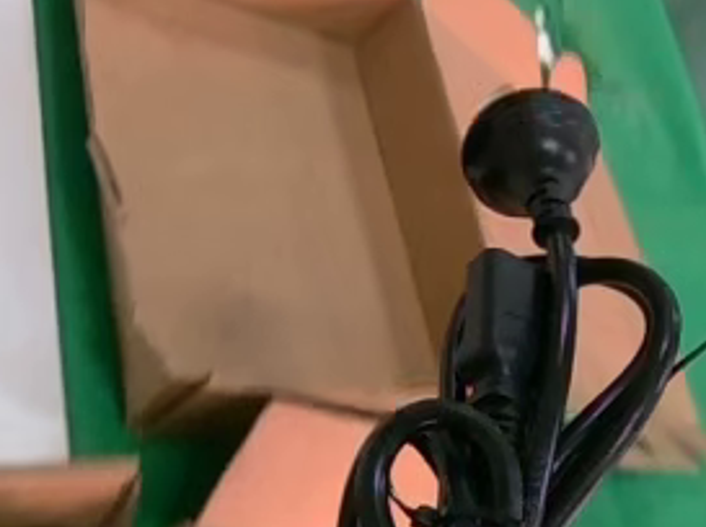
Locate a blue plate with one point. no blue plate in view
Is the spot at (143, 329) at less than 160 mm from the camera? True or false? false
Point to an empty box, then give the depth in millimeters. (239, 197), 472 mm
